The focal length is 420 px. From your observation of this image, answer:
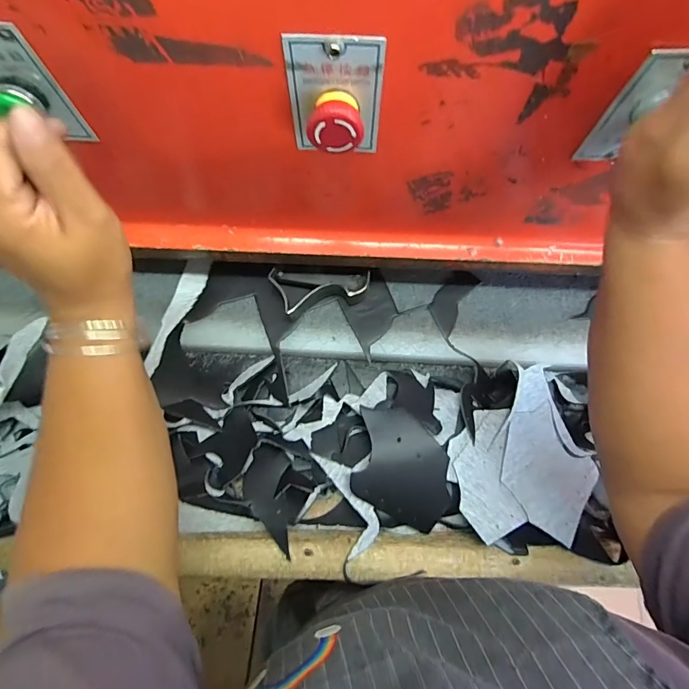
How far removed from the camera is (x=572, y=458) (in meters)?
0.451

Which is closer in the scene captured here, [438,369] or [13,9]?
[13,9]

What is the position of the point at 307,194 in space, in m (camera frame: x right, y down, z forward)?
(-0.046, -0.188, 0.530)

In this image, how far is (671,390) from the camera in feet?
0.935

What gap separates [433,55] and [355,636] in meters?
0.347

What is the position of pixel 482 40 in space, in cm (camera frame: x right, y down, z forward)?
(7.9, -17.4, 24.3)

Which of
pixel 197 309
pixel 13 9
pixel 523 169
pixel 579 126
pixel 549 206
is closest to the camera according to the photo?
pixel 13 9

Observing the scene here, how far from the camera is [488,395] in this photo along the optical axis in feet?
1.612

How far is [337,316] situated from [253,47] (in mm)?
289

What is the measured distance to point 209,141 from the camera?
1.659ft

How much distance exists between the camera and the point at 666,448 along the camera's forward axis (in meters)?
0.292

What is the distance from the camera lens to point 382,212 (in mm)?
521

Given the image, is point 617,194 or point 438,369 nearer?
point 617,194

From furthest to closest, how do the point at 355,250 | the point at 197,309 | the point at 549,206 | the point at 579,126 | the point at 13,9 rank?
the point at 197,309 → the point at 355,250 → the point at 549,206 → the point at 579,126 → the point at 13,9

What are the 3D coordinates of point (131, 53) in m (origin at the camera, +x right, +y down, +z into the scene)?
(-0.129, -0.177, 0.257)

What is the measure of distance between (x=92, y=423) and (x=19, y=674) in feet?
0.424

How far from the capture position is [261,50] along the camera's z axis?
254 mm

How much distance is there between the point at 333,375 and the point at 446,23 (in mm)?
358

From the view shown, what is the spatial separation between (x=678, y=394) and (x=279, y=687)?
305 mm

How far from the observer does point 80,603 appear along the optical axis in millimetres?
235

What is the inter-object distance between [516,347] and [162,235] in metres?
0.409

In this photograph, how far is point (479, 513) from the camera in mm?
424

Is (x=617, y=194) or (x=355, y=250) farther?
(x=355, y=250)
